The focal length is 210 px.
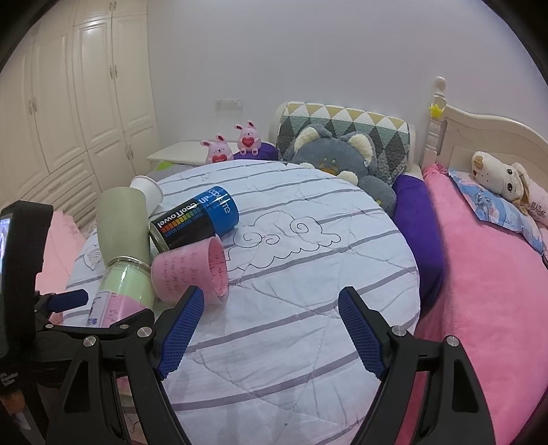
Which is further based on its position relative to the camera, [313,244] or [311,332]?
[313,244]

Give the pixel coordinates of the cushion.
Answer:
[308,291]

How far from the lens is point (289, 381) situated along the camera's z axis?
14.1cm

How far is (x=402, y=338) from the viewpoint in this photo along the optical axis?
0.064 metres

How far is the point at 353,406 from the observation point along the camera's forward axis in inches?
4.66

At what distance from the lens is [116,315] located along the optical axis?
13.4 centimetres

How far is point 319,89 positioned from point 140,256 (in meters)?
1.156

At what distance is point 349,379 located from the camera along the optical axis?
13.7cm

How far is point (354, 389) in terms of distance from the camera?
13.0 centimetres

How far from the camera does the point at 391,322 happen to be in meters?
0.174

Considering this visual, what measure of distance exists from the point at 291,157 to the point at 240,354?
0.894m

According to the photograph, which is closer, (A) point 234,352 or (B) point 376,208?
(A) point 234,352

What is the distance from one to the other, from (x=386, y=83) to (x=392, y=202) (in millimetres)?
653

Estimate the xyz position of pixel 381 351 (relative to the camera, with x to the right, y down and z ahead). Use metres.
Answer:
(0.042, 0.044, 0.064)

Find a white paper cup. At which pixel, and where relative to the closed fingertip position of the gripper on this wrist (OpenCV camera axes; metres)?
(149, 192), offset (-0.203, -0.107, 0.178)

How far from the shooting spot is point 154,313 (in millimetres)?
192

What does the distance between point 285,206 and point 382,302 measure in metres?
0.204

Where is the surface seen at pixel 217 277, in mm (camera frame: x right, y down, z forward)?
(-56, 45, 214)

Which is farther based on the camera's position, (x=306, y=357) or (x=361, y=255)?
(x=361, y=255)
